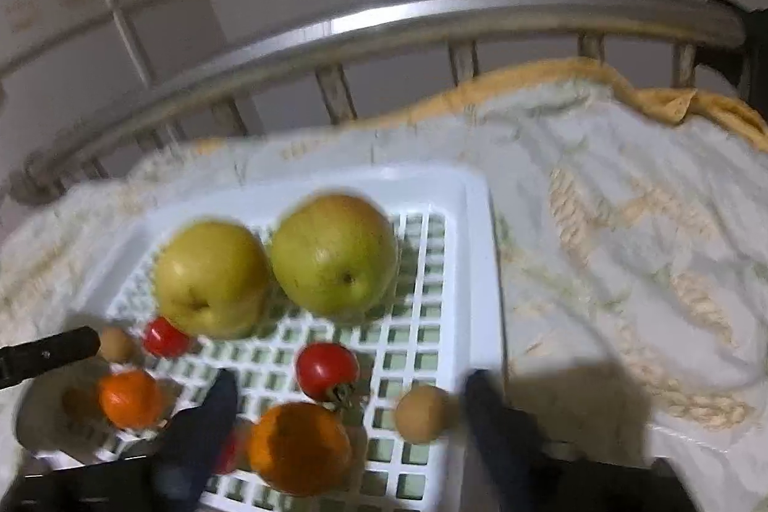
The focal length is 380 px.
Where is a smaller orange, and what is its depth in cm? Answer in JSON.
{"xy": [130, 398], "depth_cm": 17.3}
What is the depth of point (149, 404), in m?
0.180
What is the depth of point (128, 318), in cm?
26.9
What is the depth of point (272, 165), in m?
0.352
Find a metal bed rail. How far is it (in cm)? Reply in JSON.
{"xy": [411, 16], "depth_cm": 29.6}
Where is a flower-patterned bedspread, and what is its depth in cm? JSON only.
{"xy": [658, 264], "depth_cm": 17.0}
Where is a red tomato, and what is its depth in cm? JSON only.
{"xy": [327, 369], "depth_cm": 16.3}
